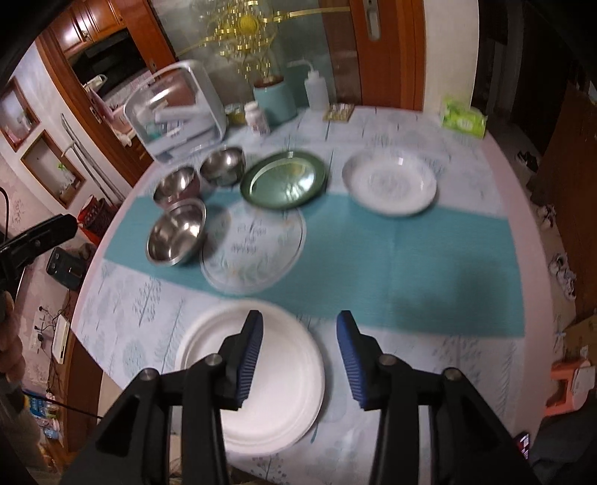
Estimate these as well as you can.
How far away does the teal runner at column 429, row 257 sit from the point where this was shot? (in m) 0.308
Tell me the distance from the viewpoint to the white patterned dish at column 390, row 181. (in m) 0.389
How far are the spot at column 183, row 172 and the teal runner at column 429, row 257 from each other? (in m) 0.532
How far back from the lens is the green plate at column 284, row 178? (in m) 0.446
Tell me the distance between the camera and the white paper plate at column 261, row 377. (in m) 0.277
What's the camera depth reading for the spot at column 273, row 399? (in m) 0.258
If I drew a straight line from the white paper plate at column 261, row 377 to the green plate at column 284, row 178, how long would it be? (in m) 0.366
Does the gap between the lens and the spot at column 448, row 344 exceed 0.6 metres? No.
